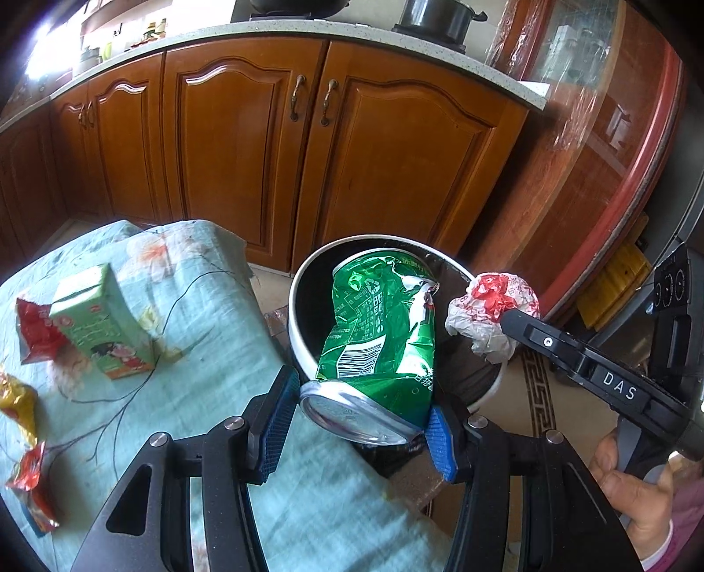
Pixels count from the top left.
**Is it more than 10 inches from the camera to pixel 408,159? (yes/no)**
yes

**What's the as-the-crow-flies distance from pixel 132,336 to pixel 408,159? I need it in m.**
0.604 meters

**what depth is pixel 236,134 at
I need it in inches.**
21.1 inches

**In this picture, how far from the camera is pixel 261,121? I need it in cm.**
51.0 centimeters

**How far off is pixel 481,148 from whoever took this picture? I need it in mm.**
498 millimeters

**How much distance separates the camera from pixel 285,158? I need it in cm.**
58.0 centimeters

